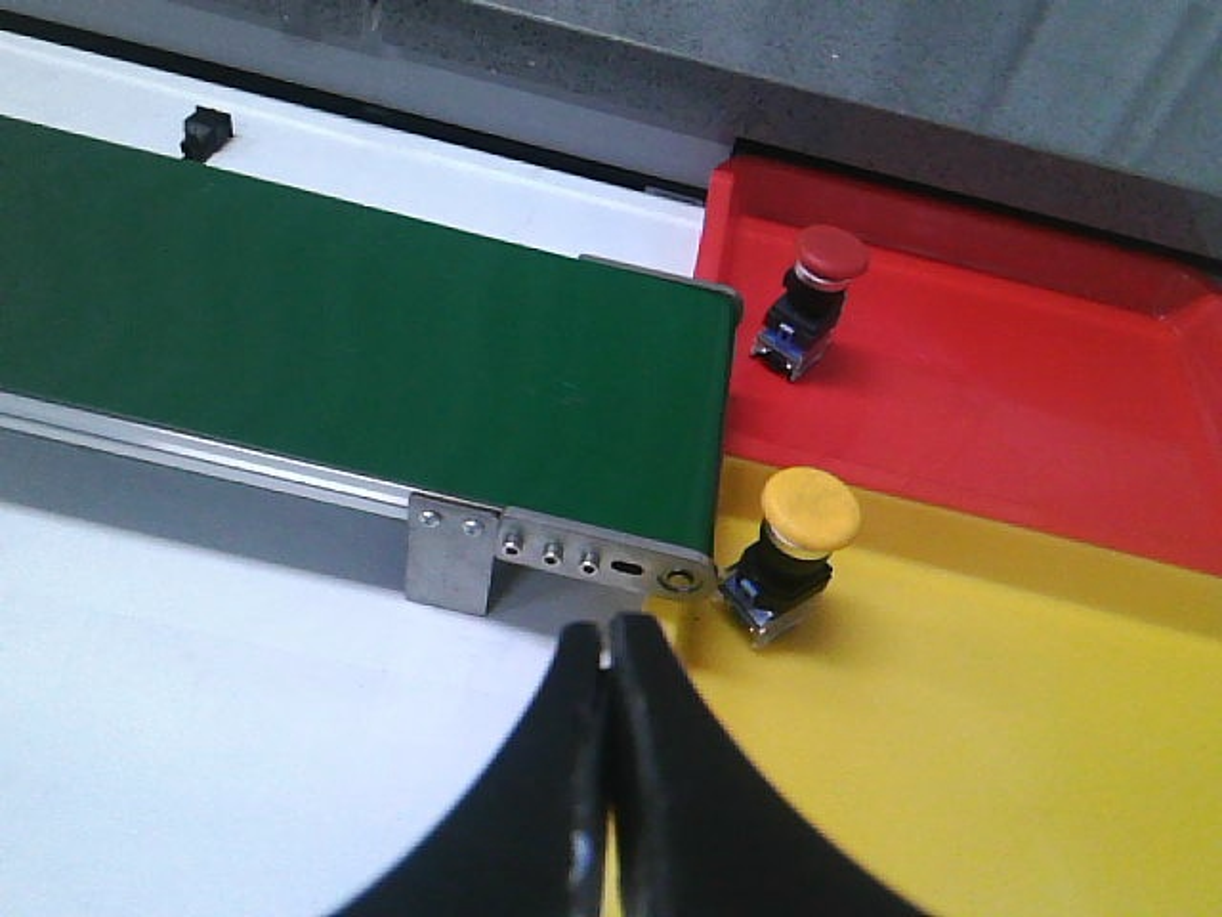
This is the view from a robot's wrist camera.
need width of the red button
A: 21.7 cm
B: 6.3 cm
C: 11.7 cm
D: 3.4 cm

D

The red button and the yellow tray @ (993, 747): which of them is farther from the lens?
A: the yellow tray
B: the red button

B

Give me the depth of the red tray @ (1012, 392).
A: 90.8 cm
B: 52.8 cm

B

Determine the length of the red button.
A: 8.0 cm
B: 13.8 cm

A

